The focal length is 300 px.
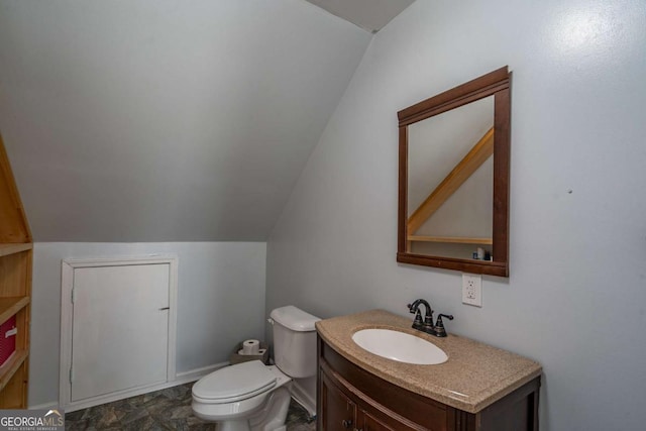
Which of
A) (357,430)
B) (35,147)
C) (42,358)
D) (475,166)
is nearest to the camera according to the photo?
(357,430)

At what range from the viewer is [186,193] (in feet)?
6.95

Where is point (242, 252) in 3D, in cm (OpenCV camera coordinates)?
(-74, 35, 277)

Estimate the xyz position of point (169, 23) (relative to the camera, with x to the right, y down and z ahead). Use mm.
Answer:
(-699, -871, 1359)

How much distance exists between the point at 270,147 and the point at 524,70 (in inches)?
57.9

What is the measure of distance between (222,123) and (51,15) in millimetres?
811

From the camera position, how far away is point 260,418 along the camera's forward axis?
1854mm

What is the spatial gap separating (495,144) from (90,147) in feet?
6.65

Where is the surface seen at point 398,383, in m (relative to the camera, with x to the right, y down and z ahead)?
(0.22, 0.48, 0.86)

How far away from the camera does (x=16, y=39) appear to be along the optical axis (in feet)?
4.07

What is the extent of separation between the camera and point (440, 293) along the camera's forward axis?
1308 millimetres

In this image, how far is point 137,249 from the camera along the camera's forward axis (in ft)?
7.63

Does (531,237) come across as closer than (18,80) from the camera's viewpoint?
Yes

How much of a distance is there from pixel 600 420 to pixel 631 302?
1.20 ft

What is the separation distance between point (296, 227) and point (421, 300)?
4.38 feet

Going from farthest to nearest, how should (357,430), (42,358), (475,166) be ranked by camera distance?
(42,358) → (475,166) → (357,430)

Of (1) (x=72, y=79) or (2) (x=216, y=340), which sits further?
(2) (x=216, y=340)

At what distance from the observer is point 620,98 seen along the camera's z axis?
846 millimetres

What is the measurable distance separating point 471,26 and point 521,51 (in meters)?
0.27

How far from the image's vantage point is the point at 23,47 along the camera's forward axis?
1.27 meters

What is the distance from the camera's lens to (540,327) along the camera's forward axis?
3.26 ft

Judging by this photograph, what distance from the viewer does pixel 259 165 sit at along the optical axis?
214 centimetres

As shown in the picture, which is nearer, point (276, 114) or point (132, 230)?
point (276, 114)
